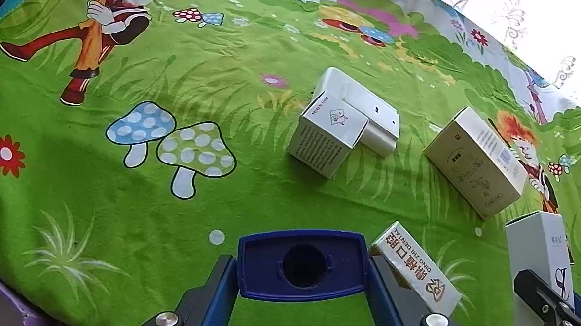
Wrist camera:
The camera's distance to the small white box @ <331, 127> comes out to 0.20 m.
The width across the small white box @ <331, 127> works out to 0.04 m.
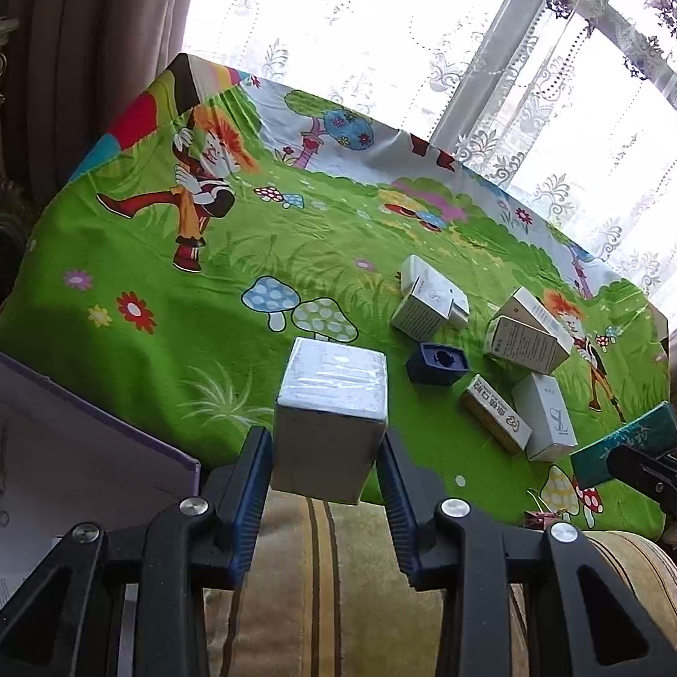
The camera's distance to the small white box @ <333, 399> comes out to 0.11 m.
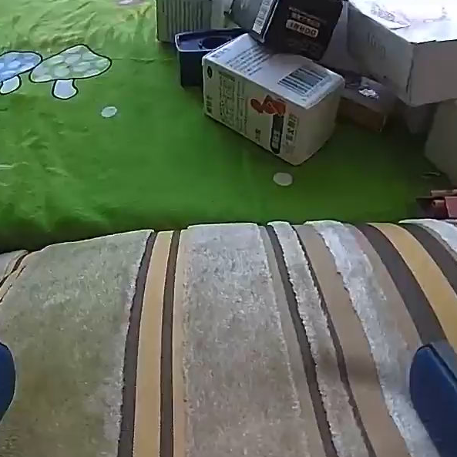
The camera's distance to the small white box @ <281, 101> comes out to 0.23 m.
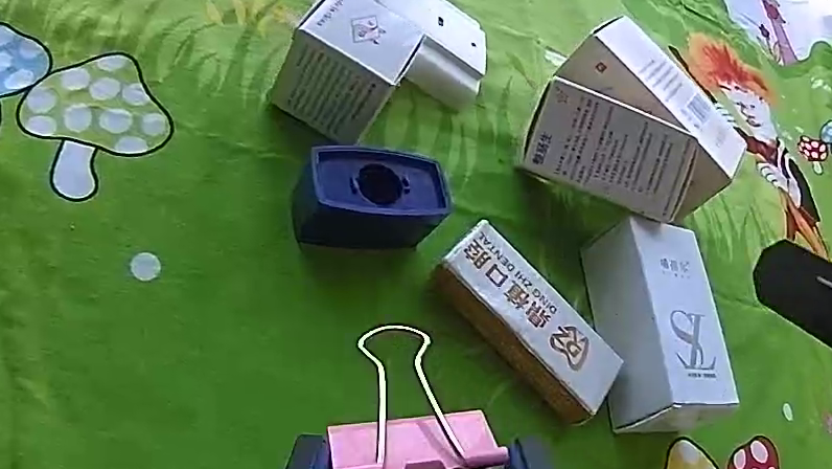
The camera's distance to the small white box @ <348, 59> comes out to 0.21 m.
